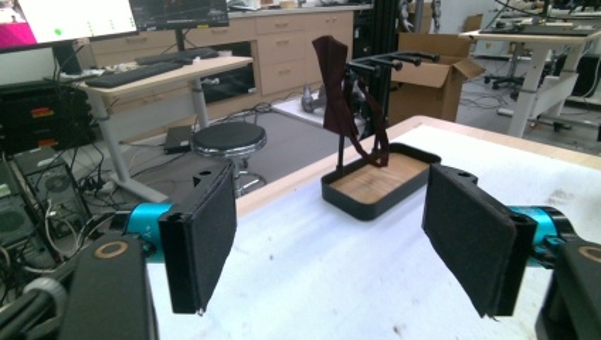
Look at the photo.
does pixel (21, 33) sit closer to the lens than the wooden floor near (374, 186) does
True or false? false
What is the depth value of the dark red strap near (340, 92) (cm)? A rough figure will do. 36 centimetres
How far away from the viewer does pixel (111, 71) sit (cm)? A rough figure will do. 140 centimetres
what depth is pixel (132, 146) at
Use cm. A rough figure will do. 227 centimetres
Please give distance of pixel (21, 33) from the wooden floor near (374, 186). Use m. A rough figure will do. 1.47 metres
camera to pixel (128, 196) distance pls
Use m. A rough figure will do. 1.65 metres
